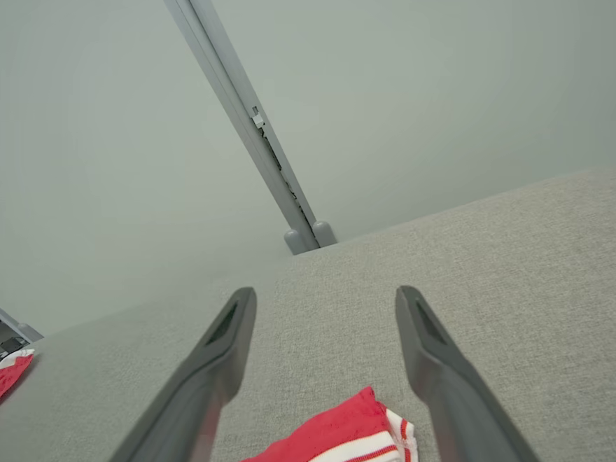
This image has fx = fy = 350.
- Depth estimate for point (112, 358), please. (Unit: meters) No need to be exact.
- It's 0.41m away.
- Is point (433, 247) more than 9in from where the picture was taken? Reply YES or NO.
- YES
